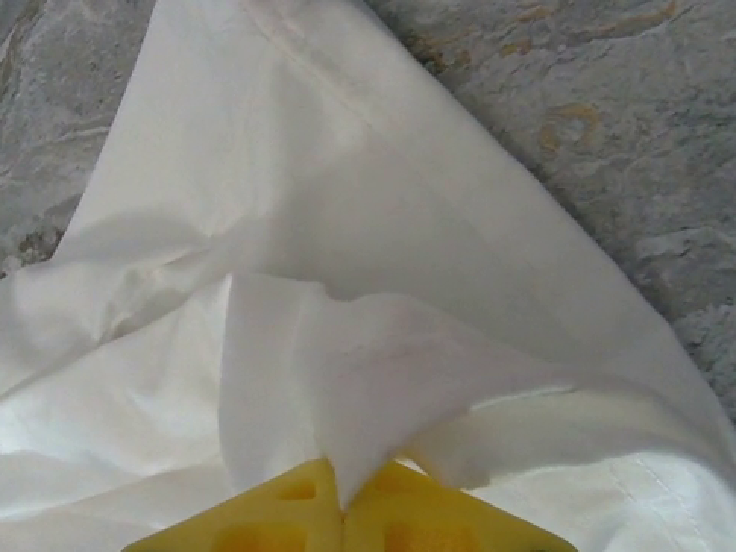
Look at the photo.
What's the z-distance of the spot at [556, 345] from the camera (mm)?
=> 159 millimeters
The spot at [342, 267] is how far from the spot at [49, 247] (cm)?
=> 16.4 centimeters
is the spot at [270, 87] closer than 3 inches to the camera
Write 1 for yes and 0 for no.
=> 0
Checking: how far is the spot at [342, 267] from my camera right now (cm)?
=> 18.2 centimeters
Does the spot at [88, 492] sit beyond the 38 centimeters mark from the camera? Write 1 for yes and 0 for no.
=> 0
